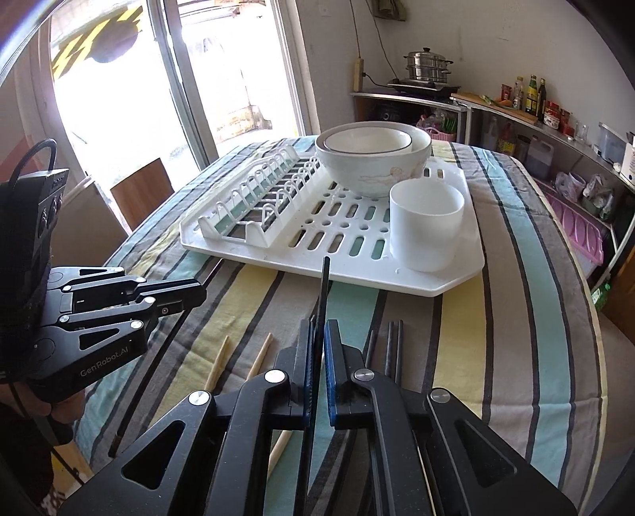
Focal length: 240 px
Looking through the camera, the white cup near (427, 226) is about 7 in away.
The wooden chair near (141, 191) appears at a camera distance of 35 in.
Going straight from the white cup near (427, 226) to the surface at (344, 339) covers 4 in.
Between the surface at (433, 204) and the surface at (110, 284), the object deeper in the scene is the surface at (433, 204).
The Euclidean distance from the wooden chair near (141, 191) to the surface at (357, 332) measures 46 in.
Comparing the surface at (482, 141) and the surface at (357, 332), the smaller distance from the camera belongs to the surface at (357, 332).
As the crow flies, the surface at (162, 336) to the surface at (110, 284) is 4 in.
